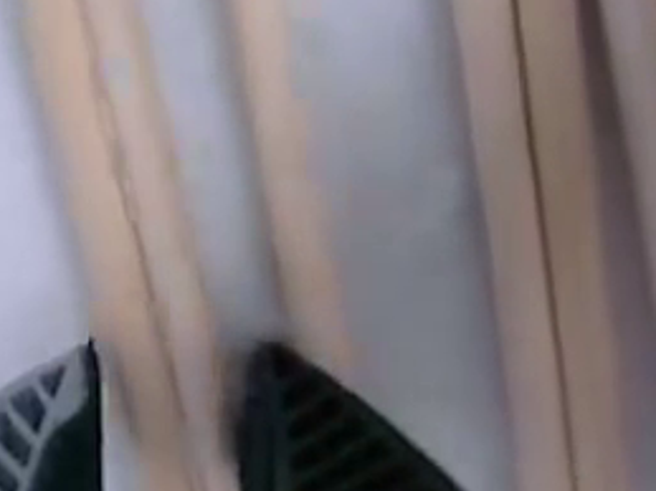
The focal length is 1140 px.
the depth at the point at x=376, y=39?
A: 76 mm B: 119 mm C: 49 mm
B
What is the Euclidean distance between the point at x=634, y=173 and the point at x=292, y=24?
A: 83 mm B: 39 mm
B
Depth to the point at x=292, y=24, please.
A: 68 mm B: 118 mm
B
What is the true 3D distance from the point at x=21, y=251 to the point at x=376, y=39?
A: 45 mm B: 24 mm
A
